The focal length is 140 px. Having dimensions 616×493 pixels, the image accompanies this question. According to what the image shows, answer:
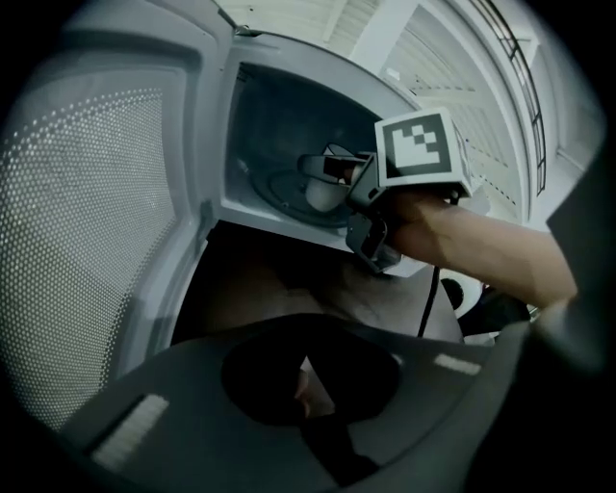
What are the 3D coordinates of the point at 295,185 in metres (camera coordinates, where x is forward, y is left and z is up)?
(0.309, 0.023, 0.136)

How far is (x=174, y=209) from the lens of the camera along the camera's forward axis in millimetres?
107

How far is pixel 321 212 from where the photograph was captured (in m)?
0.273

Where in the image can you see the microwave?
(252, 114)

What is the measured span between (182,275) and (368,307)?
10.65 inches

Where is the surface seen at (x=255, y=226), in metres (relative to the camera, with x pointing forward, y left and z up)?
(0.214, 0.077, 0.030)

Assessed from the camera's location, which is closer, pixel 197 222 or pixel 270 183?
pixel 197 222

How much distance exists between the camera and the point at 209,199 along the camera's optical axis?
0.514 ft

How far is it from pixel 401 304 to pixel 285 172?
1.325 feet

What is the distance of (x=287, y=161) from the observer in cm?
35.1

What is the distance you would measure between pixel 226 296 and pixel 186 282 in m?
0.049

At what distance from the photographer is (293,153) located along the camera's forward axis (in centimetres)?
34.6

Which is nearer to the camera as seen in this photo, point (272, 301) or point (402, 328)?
point (272, 301)

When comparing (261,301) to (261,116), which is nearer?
(261,301)

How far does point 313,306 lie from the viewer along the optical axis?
0.196m

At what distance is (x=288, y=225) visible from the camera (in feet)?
0.726

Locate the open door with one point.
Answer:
(86, 222)

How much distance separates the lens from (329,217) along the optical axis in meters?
0.273

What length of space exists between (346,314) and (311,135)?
16.10 inches
